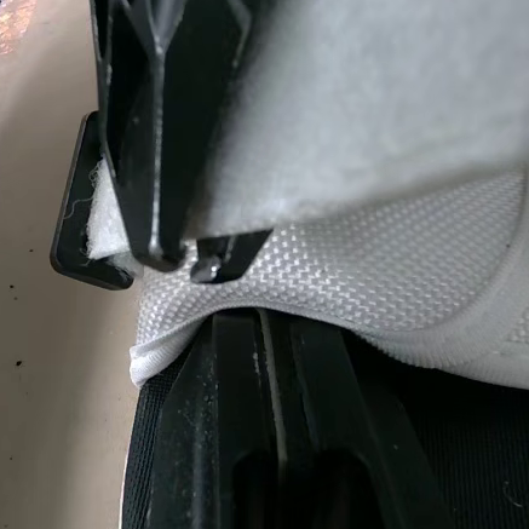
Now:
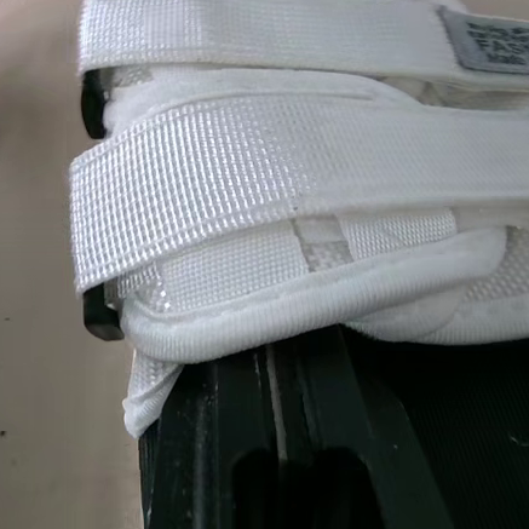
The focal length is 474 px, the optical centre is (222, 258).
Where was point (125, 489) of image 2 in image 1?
hidden
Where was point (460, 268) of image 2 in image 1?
moved
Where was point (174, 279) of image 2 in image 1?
moved
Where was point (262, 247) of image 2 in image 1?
moved
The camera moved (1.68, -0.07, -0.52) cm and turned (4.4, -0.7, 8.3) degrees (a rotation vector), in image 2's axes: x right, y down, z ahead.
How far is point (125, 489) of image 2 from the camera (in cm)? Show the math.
Same point in image 1: hidden, so can't triangulate
Depth ≈ 10.8 cm
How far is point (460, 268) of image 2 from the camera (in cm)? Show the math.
Same point in image 1: it moved, so can't triangulate
Depth ≈ 7.0 cm
